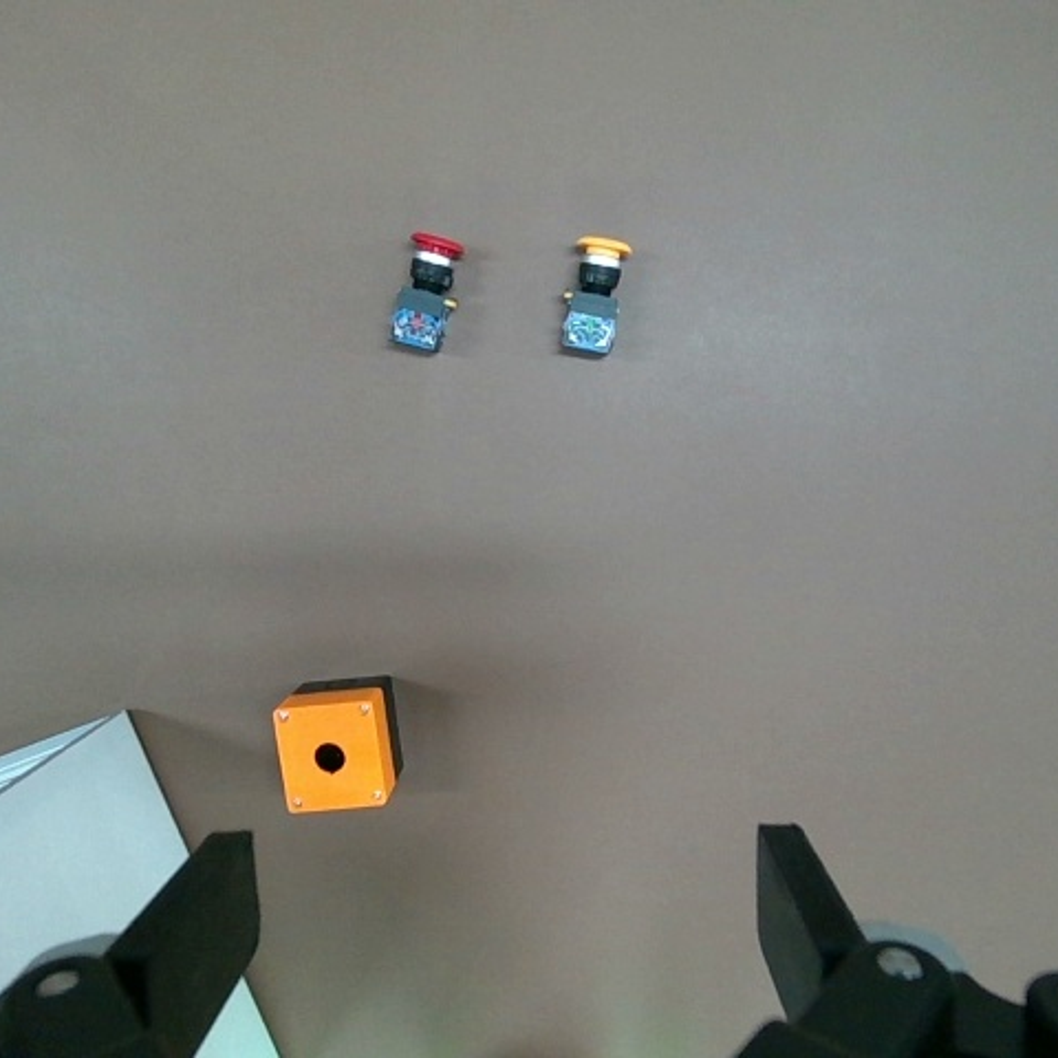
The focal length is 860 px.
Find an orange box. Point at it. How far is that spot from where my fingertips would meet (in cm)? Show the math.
Where the fingertips would meet: pixel (506, 843), depth ≈ 16.4 cm
Orange box: pixel (333, 728), depth ≈ 59.4 cm
Ahead = object depth − fingertip depth = 59.4 − 16.4 = 43.0 cm
Right of the fingertips ≈ -14.9 cm
Down from the fingertips ≈ 7.7 cm
Straight-line distance = √(ahead² + right² + down²) = √(43.0² + (-14.9)² + 7.7²) = 46.2 cm
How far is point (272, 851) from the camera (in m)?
0.674
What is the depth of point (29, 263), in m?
0.614
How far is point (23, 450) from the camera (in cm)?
63.2
